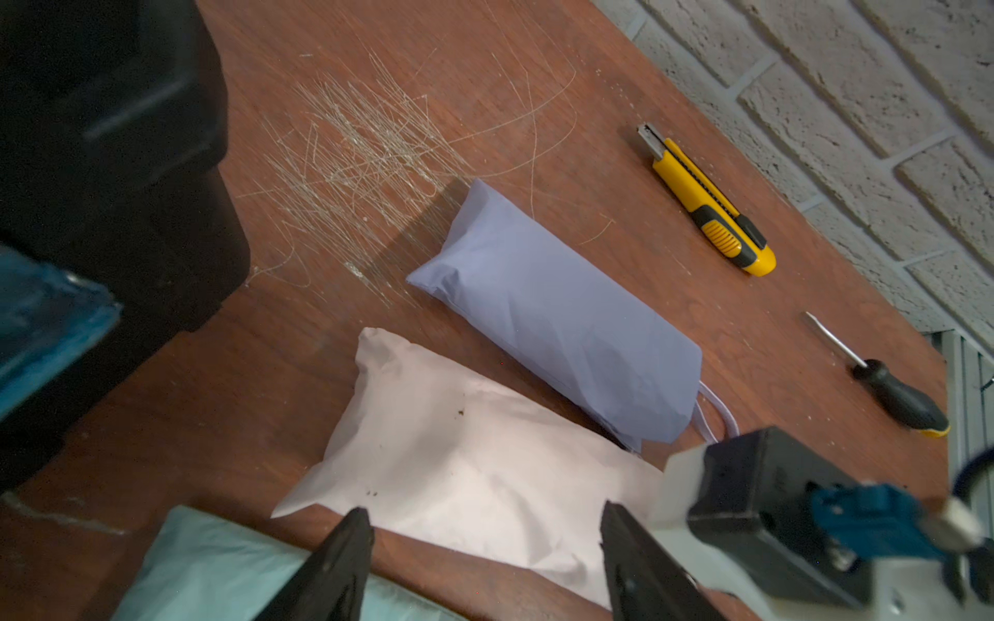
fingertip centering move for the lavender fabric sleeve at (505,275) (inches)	right: 0.3; up: 1.0
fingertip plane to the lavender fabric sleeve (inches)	4.4
